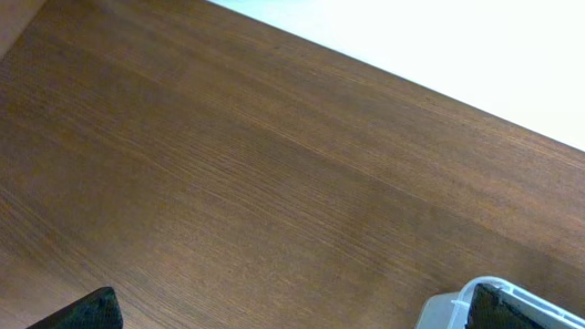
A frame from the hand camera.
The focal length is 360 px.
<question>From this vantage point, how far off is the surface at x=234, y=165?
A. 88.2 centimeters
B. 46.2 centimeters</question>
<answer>B</answer>
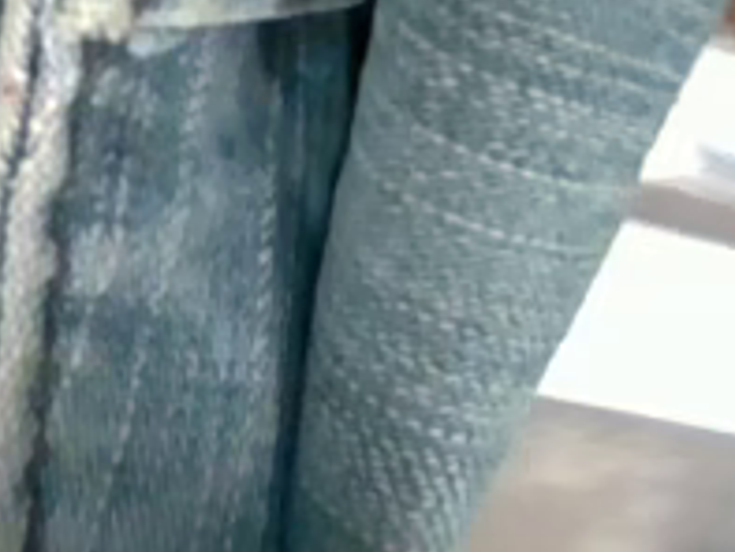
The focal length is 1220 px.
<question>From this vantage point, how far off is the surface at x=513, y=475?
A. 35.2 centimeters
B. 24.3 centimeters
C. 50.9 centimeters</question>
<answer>C</answer>
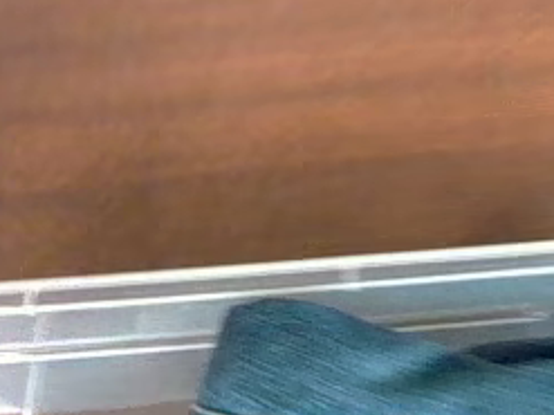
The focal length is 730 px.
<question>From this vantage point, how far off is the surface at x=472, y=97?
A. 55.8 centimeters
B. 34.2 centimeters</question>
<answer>B</answer>
